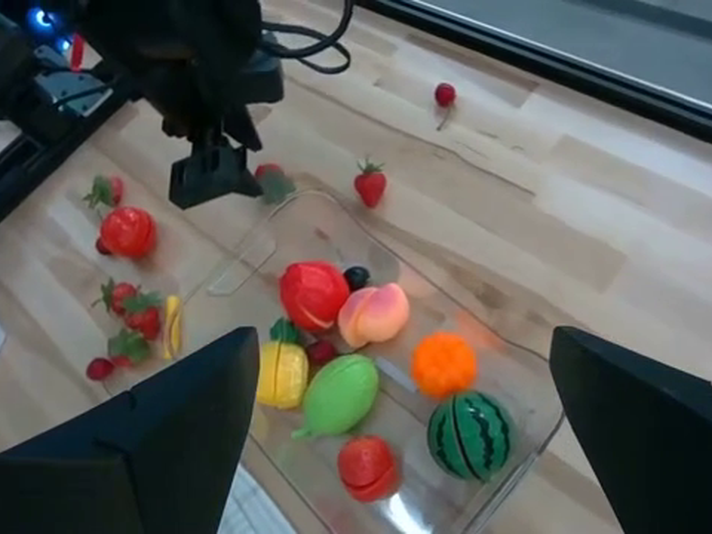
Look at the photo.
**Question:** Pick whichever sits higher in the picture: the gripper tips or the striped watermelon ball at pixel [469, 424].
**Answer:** the gripper tips

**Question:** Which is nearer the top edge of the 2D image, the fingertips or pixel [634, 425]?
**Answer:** the fingertips

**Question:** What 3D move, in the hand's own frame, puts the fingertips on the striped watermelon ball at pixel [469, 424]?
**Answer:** 0.055 m right, 0.160 m down, 0.173 m forward

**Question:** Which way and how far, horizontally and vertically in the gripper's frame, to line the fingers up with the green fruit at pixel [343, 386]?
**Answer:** 0.034 m left, 0.165 m down

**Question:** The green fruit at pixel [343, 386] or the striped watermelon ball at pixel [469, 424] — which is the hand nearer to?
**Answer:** striped watermelon ball

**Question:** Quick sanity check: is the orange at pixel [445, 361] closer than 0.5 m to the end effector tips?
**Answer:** yes

